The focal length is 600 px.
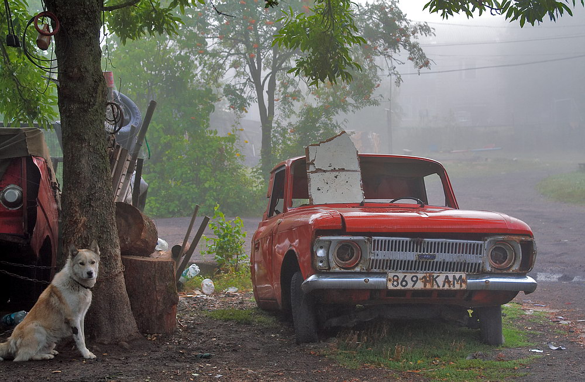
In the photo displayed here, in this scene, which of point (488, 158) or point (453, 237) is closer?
point (453, 237)

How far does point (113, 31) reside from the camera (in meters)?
7.80

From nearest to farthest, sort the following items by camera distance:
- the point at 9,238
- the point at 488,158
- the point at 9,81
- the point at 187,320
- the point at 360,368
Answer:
the point at 360,368
the point at 9,238
the point at 187,320
the point at 9,81
the point at 488,158

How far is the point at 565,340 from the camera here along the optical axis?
216 inches

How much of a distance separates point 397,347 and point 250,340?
4.68ft

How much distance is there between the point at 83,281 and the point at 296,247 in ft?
5.49

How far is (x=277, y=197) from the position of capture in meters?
6.75

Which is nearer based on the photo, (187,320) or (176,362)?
(176,362)

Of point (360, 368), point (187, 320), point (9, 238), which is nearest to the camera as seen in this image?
point (360, 368)

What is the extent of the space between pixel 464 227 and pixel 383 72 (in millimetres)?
58737

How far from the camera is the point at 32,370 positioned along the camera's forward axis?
13.5 ft

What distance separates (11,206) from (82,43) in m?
1.60

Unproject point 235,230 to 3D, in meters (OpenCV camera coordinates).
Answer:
(-0.95, 0.66, 9.96)

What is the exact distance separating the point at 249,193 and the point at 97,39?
56.6 ft

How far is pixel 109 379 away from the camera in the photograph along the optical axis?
393 centimetres

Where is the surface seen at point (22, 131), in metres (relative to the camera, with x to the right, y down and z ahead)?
(-2.51, -0.56, 5.55)

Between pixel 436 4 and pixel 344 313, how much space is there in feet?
11.2

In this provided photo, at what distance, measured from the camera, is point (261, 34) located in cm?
2366

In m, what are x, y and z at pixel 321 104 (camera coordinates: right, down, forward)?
(1.15, -3.45, 23.80)

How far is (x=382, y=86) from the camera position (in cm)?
5894

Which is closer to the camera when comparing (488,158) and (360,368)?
(360,368)

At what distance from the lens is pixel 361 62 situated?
2342 cm

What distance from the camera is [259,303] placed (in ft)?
21.7
